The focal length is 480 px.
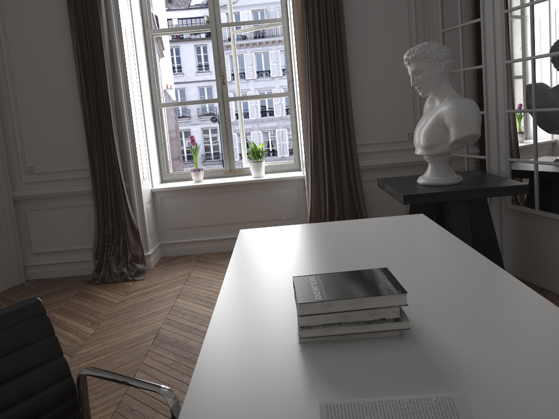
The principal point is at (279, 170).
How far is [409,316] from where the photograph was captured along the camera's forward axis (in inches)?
48.9

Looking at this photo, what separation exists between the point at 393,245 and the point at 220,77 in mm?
3395

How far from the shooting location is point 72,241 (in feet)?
14.4

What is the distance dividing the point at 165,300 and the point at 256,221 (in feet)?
4.57

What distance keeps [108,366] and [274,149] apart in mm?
5437

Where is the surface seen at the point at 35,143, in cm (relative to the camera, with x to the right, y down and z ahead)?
(-216, -24, 428)

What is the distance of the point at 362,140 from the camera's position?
14.1 ft

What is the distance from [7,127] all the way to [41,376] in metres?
3.80

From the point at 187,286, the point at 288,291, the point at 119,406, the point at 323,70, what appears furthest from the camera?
the point at 323,70

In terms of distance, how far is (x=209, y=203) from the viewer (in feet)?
15.4

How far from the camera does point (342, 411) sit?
73cm

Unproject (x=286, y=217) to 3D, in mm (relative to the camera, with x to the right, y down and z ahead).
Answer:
(67, 460, 4715)

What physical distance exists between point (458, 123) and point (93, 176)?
300cm

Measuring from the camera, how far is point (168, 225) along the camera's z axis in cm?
472

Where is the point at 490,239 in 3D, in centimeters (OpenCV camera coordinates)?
(142, 47, 325)

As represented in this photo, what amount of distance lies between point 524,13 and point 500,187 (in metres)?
1.15

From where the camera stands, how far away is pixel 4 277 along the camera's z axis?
414cm

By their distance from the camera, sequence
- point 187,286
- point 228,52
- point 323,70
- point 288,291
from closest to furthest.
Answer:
point 288,291 → point 187,286 → point 323,70 → point 228,52

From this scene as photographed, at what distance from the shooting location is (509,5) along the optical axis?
126 inches

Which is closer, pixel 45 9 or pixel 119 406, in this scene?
pixel 119 406

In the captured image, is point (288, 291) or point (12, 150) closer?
point (288, 291)

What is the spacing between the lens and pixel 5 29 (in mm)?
4162

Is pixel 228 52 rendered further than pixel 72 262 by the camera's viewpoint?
Yes
